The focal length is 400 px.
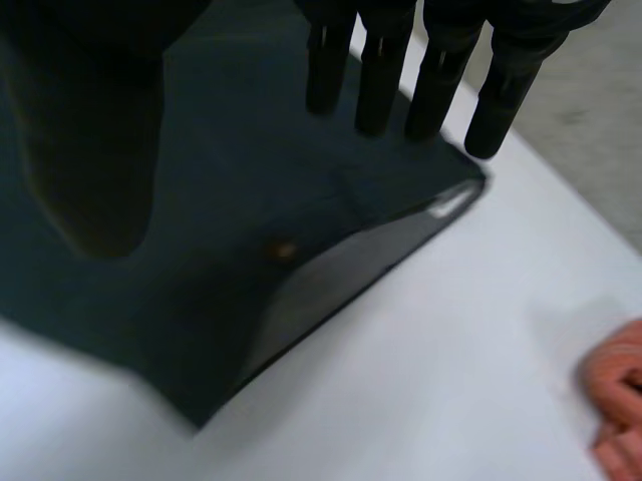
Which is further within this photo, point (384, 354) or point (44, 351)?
point (384, 354)

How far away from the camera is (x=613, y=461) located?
29.5 centimetres

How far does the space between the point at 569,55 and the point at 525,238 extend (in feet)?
1.055

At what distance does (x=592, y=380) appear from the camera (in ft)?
1.065

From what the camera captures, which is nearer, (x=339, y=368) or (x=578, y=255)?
(x=339, y=368)

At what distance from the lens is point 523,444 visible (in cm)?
28.5

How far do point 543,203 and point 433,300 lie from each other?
320mm

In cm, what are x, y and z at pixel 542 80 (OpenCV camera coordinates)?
(35.2, -24.6, 61.3)

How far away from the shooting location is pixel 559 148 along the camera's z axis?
631mm

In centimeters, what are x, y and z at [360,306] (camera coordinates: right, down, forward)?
(3.2, 5.1, 29.3)

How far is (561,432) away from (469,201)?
237 millimetres

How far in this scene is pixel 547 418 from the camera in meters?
0.310

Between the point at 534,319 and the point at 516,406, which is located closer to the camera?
the point at 516,406

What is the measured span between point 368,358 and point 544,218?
1.241 ft

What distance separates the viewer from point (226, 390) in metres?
0.216

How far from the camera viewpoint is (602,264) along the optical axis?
1.711 feet

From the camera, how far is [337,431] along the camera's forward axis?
0.760 ft

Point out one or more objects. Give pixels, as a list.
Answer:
- shorts (232,170)
- small button (283,252)
